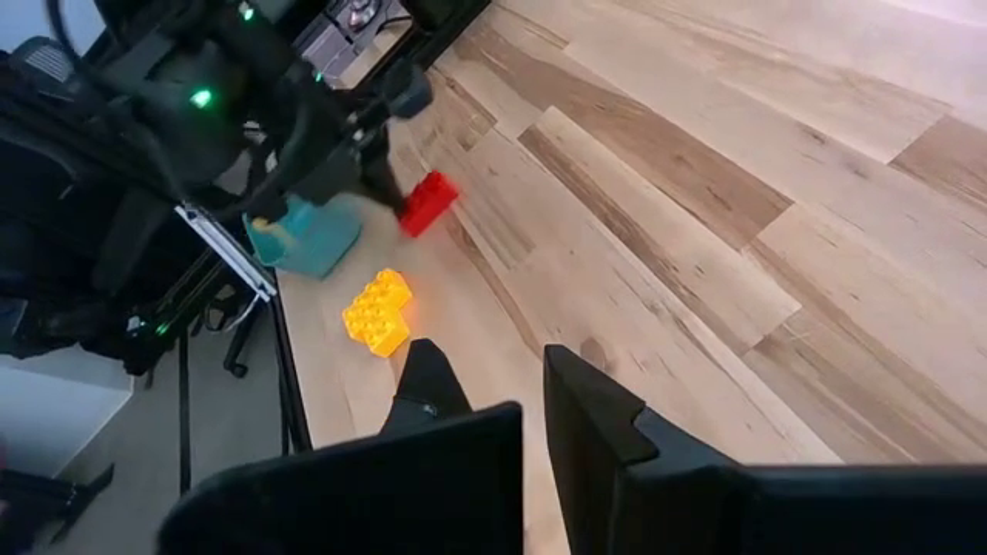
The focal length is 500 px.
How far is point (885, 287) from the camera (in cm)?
25.2
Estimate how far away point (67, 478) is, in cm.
272.0
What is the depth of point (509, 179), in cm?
44.5
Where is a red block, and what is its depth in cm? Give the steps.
Position in the image: (434, 195)
Opposite edges: (400, 228), (447, 181)
Size in pixels = sqrt((447 - 400)**2 + (228 - 181)**2) = 66 px
Physical size ~ 6.3 cm
Distance = focal length * physical size / size in pixels = 500 * 6.3 / 66 = 47.7 cm
